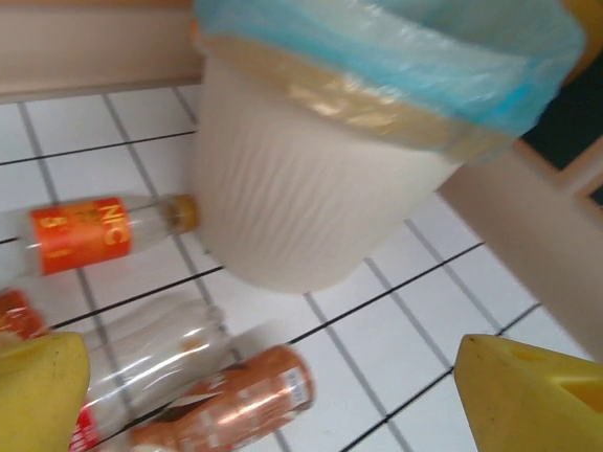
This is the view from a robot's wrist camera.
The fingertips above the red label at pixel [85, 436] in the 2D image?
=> Yes.
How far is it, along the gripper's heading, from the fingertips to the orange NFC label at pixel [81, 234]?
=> 23.2cm.
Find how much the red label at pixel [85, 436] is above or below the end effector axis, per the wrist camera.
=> Down by 18.1cm.
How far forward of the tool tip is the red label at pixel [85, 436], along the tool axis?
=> 10.1cm.
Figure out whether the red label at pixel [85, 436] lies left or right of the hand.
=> Left.
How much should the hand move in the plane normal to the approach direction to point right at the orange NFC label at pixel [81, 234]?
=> Left by 16.0cm; down by 10.7cm.
